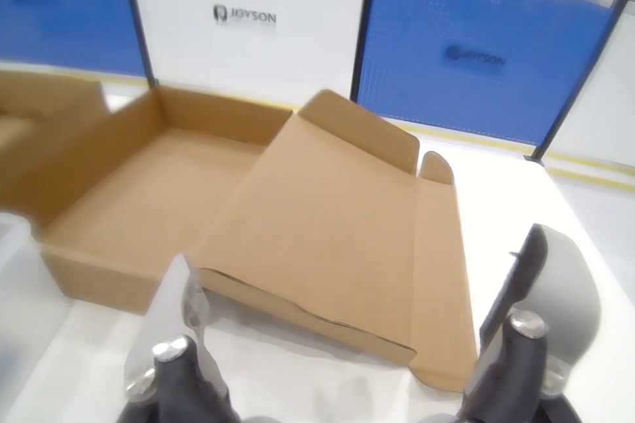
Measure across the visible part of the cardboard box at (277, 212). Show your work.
Physical span ≈ 48.0 cm
Edge pixels: (50, 156), (463, 259)
Span in pixels = sqrt((463 - 50)^2 + (259 - 156)^2) = 426 px
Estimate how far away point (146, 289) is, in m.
0.241
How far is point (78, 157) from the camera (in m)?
0.353
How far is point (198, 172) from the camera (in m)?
0.429
